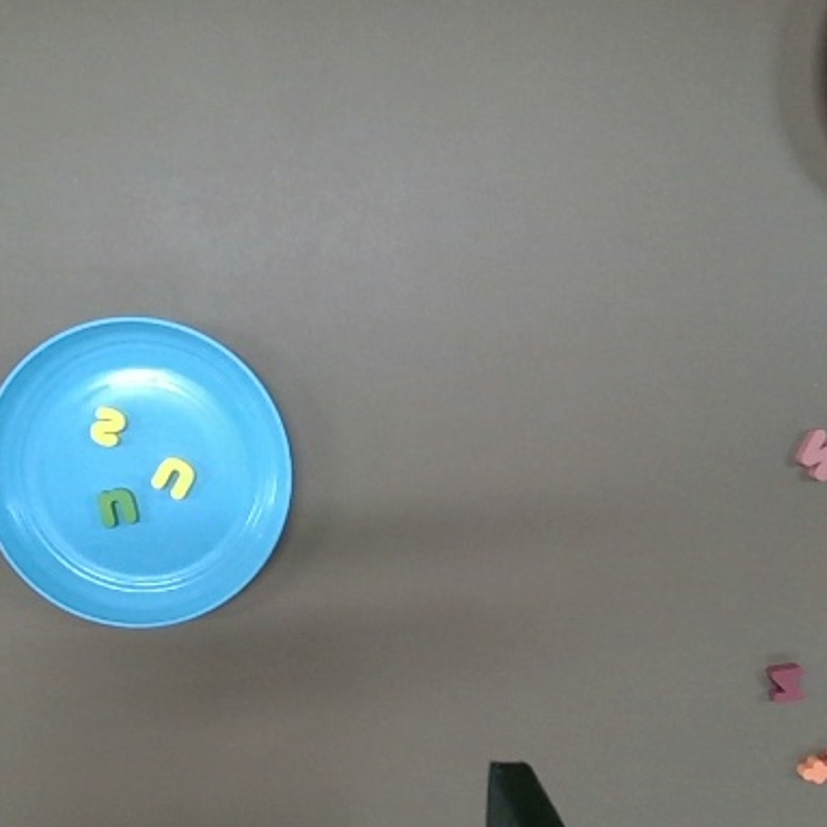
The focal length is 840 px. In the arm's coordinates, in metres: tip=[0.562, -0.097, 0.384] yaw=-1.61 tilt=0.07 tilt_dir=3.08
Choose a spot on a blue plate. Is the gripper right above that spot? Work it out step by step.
Blue plate: pixel (139, 540)
Spot straight below the gripper: (280, 472)
Offset right in the picture ≈ -0.093 m
Offset up in the picture ≈ -0.045 m
Picture right, in the arm's axes = (cos(yaw), sin(yaw)) = (cos(-1.61), sin(-1.61)) = (-0.039, -0.999)
Picture up, in the arm's axes = (-sin(yaw), cos(yaw)) = (0.999, -0.039)
Move = offset right * picture right + offset up * picture up = -0.093 * (-0.039, -0.999) + (-0.045) * (0.999, -0.039) = (-0.041, 0.095) m
Target = tip + move = (0.562, -0.097) + (-0.041, 0.095) = (0.521, -0.002) m
Length of the move = sqrt((-0.041)^2 + 0.095^2) = 0.103 m
Lined up (within 0.02 m)? 0.103 >= 0.02, so no
